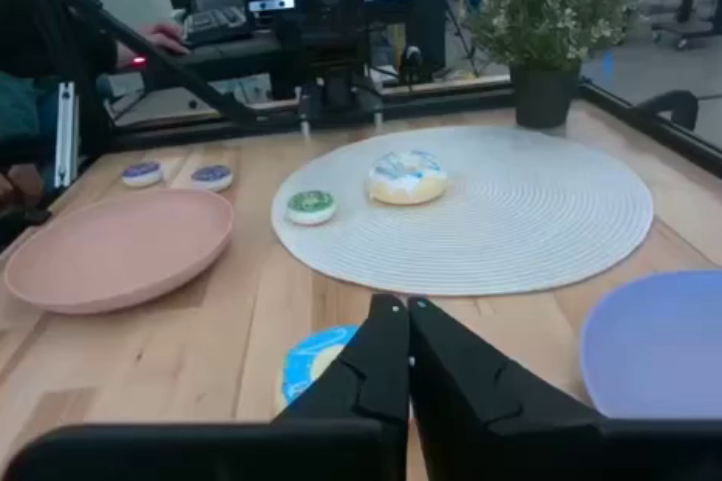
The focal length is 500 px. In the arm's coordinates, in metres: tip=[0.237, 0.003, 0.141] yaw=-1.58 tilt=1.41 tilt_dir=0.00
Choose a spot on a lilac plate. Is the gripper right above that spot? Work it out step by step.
Lilac plate: pixel (718, 344)
Where the gripper would land: below the picture
Gap right in the picture: about 0.201 m
Gap up in the picture: about 0.141 m
Picture right, in the arm's axes = (cos(yaw), sin(yaw)) = (cos(-1.58), sin(-1.58)) = (-0.009, -1.000)
Picture up, in the arm's axes = (-sin(yaw), cos(yaw)) = (1.000, -0.009)
Move = gap right * picture right + gap up * picture up = 0.201 * (-0.009, -1.000) + 0.141 * (1.000, -0.009) = (0.139, -0.202) m
Goal = tip + move = (0.237, 0.003) + (0.139, -0.202) = (0.376, -0.199) m
Distance to move = sqrt(0.139^2 + (-0.202)^2) = 0.245 m
Lined up (within 0.02 m)? 0.245 >= 0.02, so no
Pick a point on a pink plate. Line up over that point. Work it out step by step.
Pink plate: pixel (127, 248)
Where the gripper would land: below the picture
Gap right in the picture: about -0.238 m
Gap up in the picture: about 0.325 m
Picture right, in the arm's axes = (cos(yaw), sin(yaw)) = (cos(-1.58), sin(-1.58)) = (-0.009, -1.000)
Picture up, in the arm's axes = (-sin(yaw), cos(yaw)) = (1.000, -0.009)
Move = gap right * picture right + gap up * picture up = -0.238 * (-0.009, -1.000) + 0.325 * (1.000, -0.009) = (0.327, 0.235) m
Goal = tip + move = (0.237, 0.003) + (0.327, 0.235) = (0.564, 0.238) m
Distance to move = sqrt(0.327^2 + 0.235^2) = 0.403 m
Lined up already (within 0.02 m)? 0.403 >= 0.02, so no
